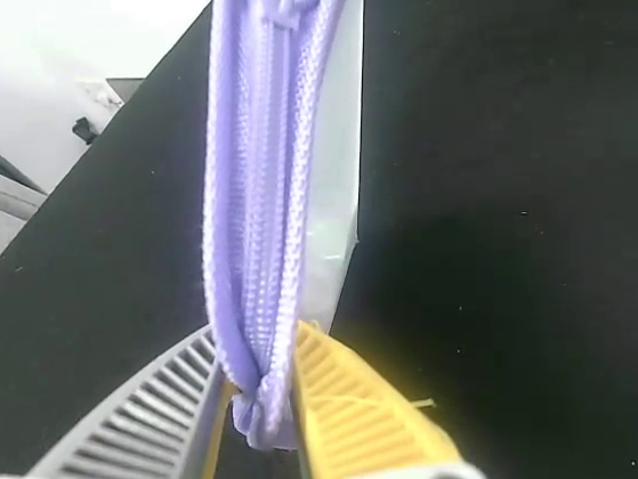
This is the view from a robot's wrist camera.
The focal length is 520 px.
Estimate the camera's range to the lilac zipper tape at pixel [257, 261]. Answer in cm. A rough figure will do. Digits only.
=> 11
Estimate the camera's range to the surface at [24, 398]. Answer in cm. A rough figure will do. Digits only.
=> 35
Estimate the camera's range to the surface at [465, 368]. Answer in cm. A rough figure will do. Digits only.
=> 24
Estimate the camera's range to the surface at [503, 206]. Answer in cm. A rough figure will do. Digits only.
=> 28
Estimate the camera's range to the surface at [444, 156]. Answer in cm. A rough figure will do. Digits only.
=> 31
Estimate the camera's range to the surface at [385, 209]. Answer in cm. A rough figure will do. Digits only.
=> 31
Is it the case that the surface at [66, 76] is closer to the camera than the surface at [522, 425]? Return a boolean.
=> False
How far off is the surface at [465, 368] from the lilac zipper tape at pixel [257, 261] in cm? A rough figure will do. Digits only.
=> 17
